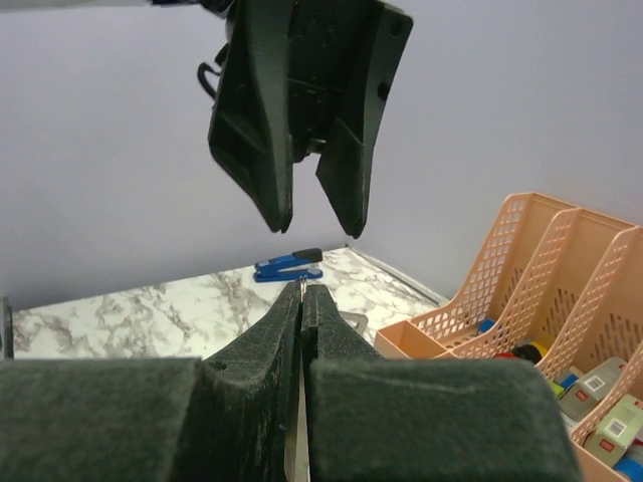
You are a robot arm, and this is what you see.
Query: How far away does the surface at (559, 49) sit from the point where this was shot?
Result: 60.1 centimetres.
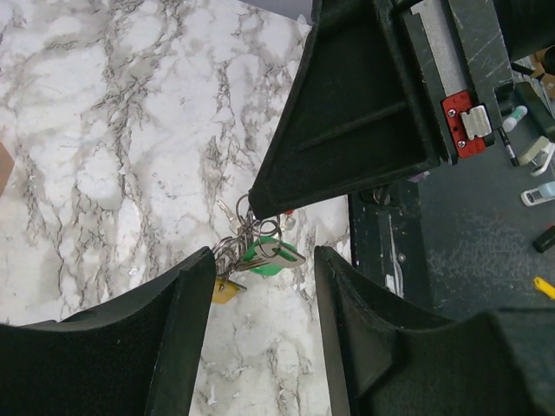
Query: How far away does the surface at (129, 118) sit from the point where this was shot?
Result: 43.6 centimetres.
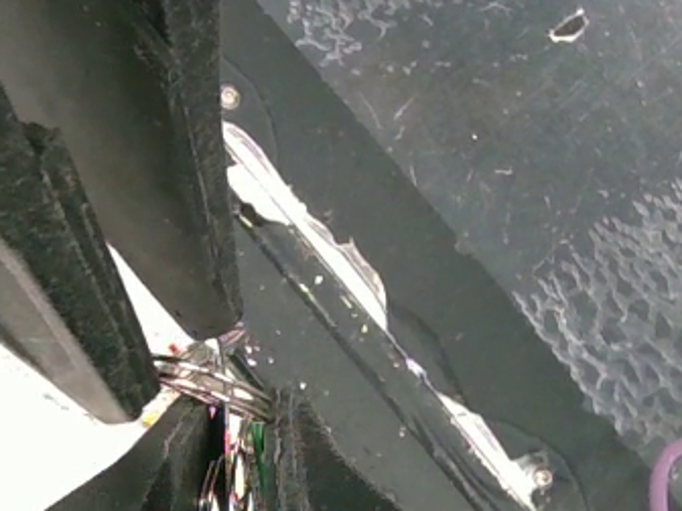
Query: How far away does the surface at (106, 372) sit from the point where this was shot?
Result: 10.2 centimetres.
